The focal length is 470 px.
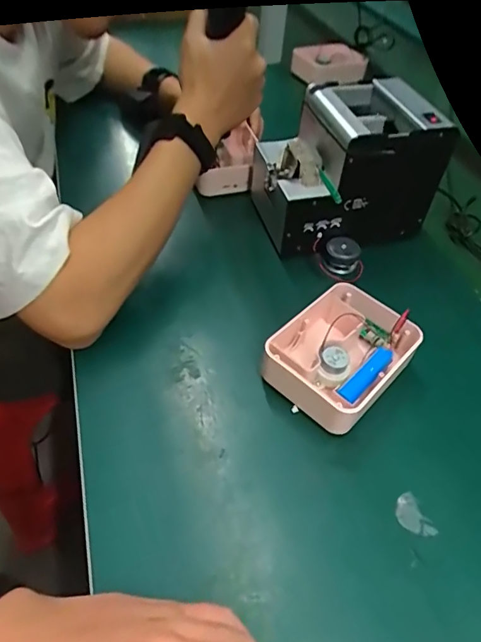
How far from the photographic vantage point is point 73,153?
690mm

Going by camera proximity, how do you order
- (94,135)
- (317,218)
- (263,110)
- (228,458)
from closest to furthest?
(228,458), (317,218), (94,135), (263,110)

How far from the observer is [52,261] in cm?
38.3

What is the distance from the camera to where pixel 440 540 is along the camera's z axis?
352mm

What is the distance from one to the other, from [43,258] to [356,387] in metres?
0.281

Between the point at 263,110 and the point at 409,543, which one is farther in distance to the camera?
the point at 263,110

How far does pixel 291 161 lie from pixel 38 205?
0.270 metres

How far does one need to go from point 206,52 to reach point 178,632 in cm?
46.5

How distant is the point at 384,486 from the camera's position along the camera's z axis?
37.5cm

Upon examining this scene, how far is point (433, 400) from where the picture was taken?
1.397 feet

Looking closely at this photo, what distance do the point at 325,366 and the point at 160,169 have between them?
0.806 ft

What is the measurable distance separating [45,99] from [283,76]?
0.514m

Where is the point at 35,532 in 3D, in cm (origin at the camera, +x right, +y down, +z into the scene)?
(-41.2, 42.5, 94.9)

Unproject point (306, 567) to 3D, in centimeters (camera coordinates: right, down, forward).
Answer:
(4.7, 17.5, 33.5)

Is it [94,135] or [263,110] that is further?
[263,110]

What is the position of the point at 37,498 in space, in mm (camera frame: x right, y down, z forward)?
(-393, 344, 913)

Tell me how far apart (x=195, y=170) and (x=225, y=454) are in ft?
0.920

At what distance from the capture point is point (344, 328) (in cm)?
42.8

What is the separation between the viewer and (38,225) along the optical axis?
371mm

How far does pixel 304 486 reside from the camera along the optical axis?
0.370m

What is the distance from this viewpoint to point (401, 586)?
331 mm

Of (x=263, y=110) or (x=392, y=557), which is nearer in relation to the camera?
(x=392, y=557)

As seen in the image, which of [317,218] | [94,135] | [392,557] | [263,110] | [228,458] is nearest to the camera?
[392,557]
